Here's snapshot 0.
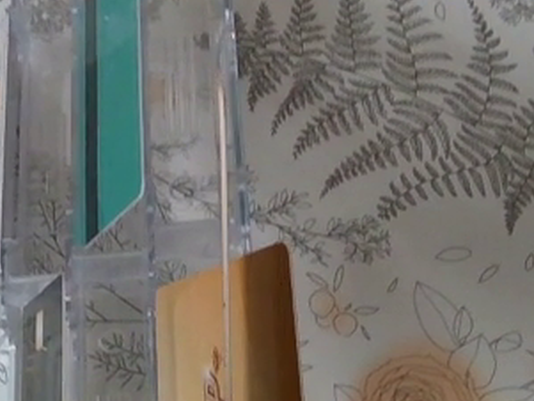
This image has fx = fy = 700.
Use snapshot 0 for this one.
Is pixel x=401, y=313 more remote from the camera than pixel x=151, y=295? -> yes
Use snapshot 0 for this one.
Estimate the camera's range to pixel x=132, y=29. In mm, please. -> 181
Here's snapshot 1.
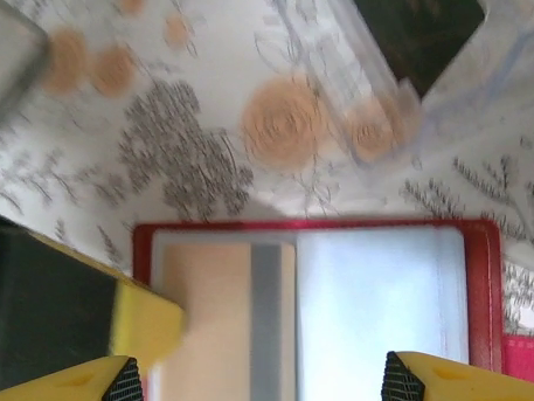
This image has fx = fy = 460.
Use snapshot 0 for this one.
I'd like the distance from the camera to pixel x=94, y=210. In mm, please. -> 191
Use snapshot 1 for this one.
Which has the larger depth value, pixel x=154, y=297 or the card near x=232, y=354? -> card near x=232, y=354
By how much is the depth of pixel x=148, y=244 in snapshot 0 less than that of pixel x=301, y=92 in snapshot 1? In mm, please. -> 27
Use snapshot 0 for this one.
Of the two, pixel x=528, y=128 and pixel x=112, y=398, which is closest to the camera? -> pixel x=112, y=398
